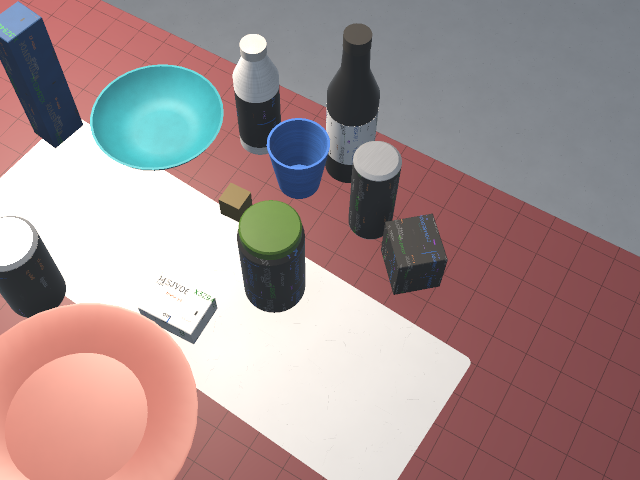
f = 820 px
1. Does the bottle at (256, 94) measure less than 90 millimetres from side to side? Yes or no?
Yes.
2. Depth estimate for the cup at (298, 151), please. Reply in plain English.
The z-distance from the camera to the cup at (298, 151) is 1022 millimetres.
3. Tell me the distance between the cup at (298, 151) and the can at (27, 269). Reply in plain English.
The 3D distance between the cup at (298, 151) and the can at (27, 269) comes to 354 millimetres.
